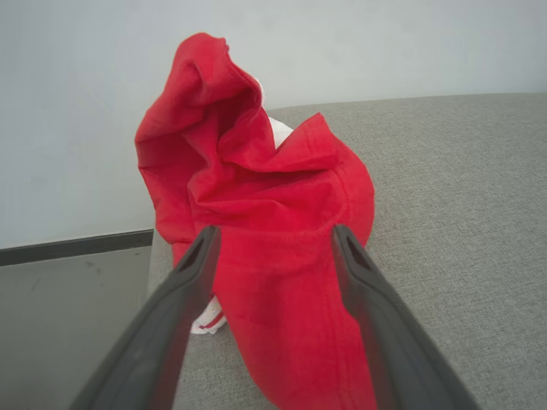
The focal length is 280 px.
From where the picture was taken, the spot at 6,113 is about 0.412 m away.
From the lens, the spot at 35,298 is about 0.531 m away.
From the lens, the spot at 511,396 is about 0.115 m away.
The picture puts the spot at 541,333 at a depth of 0.133 m.
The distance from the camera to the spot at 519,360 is 0.125 m.
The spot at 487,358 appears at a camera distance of 0.127 m.
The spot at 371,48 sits 0.384 m from the camera.
